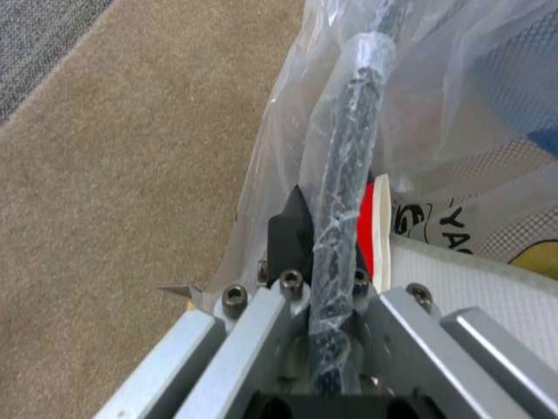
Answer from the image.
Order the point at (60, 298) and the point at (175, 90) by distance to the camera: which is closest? The point at (60, 298)
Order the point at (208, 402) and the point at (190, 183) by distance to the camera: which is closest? The point at (208, 402)
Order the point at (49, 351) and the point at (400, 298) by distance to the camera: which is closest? The point at (400, 298)
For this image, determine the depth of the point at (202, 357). About 8 cm
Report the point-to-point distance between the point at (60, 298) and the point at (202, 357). About 30 cm
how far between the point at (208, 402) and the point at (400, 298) About 6 cm
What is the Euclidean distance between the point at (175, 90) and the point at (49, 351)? About 26 cm
